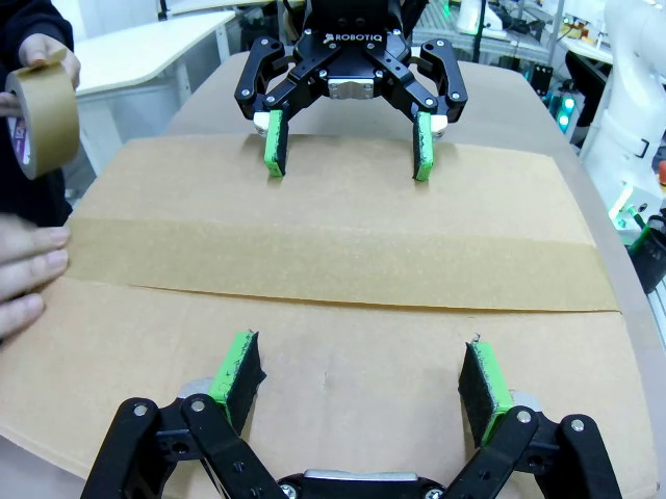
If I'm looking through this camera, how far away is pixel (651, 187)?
Roughly 51.7 centimeters.
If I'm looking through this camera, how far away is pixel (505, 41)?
Roughly 141.8 centimeters.
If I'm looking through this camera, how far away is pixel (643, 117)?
Roughly 43.2 centimeters.
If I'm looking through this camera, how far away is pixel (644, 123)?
Roughly 43.6 centimeters.
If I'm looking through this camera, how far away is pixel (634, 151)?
Roughly 48.1 centimeters.
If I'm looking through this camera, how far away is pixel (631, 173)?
Roughly 51.4 centimeters.
